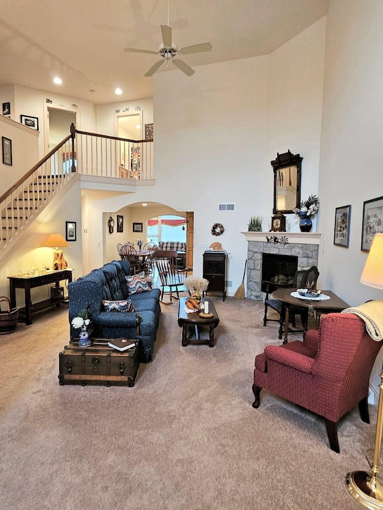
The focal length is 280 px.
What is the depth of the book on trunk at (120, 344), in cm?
287.9
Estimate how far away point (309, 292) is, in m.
3.543
